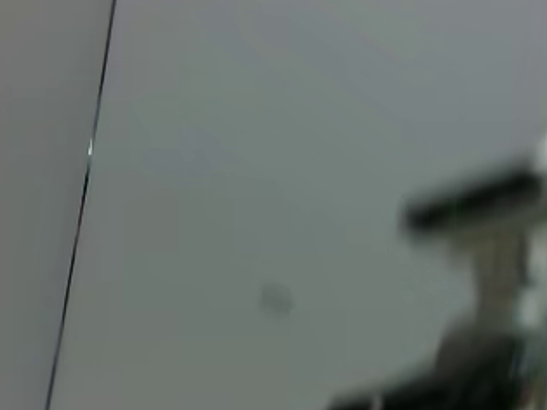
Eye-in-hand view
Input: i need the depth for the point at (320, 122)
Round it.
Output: 94 cm
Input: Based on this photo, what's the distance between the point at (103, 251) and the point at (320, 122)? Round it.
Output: 23 cm
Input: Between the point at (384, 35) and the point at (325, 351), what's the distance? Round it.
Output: 28 cm
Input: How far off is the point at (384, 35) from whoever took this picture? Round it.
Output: 94 cm
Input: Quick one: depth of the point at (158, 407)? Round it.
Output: 93 cm
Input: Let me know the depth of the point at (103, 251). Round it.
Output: 97 cm
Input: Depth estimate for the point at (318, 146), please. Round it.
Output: 94 cm
